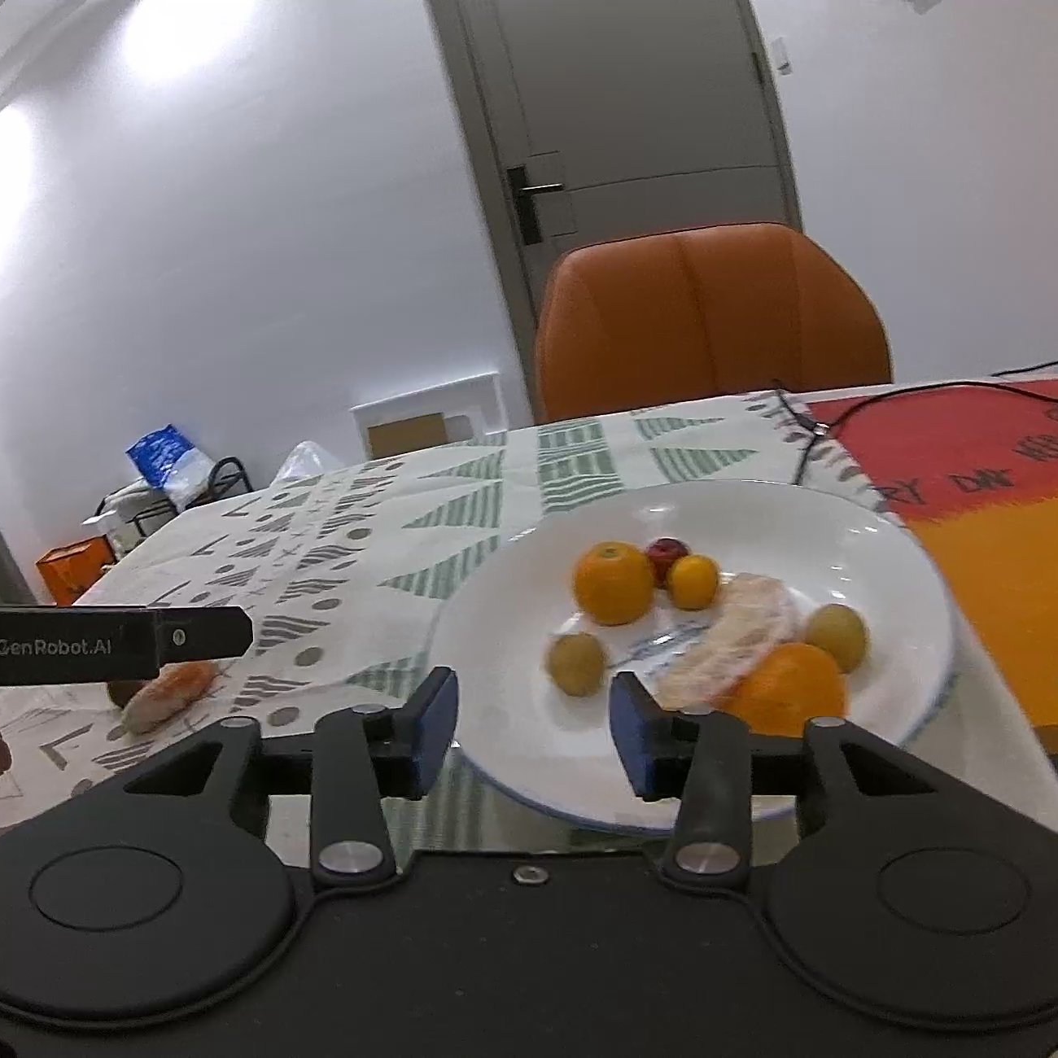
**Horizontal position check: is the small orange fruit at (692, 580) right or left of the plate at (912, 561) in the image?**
Left

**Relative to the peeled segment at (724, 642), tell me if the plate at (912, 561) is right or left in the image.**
Right

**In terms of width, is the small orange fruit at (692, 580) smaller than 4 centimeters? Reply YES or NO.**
YES

